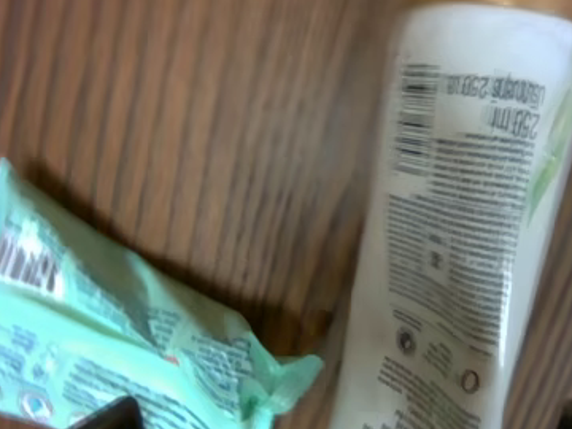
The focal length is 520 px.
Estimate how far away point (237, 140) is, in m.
0.172
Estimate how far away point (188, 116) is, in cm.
17.3
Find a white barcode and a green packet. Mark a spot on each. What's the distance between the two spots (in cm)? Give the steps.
White barcode: pixel (21, 262), depth ≈ 16.7 cm
Green packet: pixel (70, 329), depth ≈ 16.5 cm
Difference in the image plane ≈ 2.7 cm
Depth difference = 16.7 - 16.5 = 0.2 cm
Total distance = √(difference in the image plane² + depth difference²) = √(2.7² + 0.2²) = 2.7 cm
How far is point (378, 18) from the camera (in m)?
0.160
